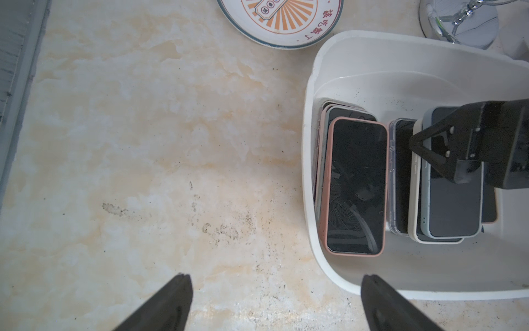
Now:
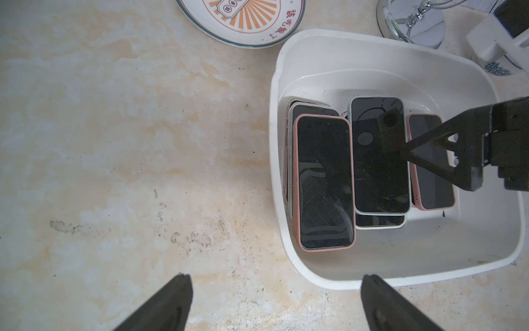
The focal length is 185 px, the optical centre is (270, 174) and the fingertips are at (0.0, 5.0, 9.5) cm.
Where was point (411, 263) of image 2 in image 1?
[443, 278]
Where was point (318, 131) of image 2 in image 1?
[355, 135]
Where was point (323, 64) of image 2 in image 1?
[360, 66]
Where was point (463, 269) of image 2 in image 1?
[502, 291]
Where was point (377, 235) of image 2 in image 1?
[405, 245]
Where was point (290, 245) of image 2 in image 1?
[317, 245]
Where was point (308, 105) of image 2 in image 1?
[343, 108]
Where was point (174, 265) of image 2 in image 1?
[204, 253]
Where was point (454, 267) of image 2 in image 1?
[492, 288]
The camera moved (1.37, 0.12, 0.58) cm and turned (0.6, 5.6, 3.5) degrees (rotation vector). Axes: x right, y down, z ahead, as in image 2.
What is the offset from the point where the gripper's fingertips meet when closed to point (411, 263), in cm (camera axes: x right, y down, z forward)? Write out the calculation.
In image 1: (443, 278)
Lens distortion: small
Without the rotation = (443, 278) rotated by (-0.6, -5.6, -3.5) degrees = (418, 263)
Parallax in x = 418 - 411 = 7 px, too small to triangulate
Depth ≈ 22.9 cm
Right of the camera ≈ 17.5 cm
Down from the camera ≈ 10.3 cm
From the fingertips = (right, down, depth) - fingertips = (17.5, 10.3, 22.9) - (0.0, 5.0, 9.5) = (17.5, 5.3, 13.4) cm
Between the fingers? no
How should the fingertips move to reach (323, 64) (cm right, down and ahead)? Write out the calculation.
In image 1: (360, 66)
Lens distortion: small
Without the rotation = (360, 66) rotated by (-0.6, -5.6, -3.5) degrees = (332, 68)
Parallax in x = 332 - 323 = 9 px, too small to triangulate
Depth ≈ 25.7 cm
Right of the camera ≈ 7.4 cm
Down from the camera ≈ -14.2 cm
From the fingertips = (right, down, depth) - fingertips = (7.4, -14.2, 25.7) - (0.0, 5.0, 9.5) = (7.4, -19.2, 16.2) cm
Between the fingers? no
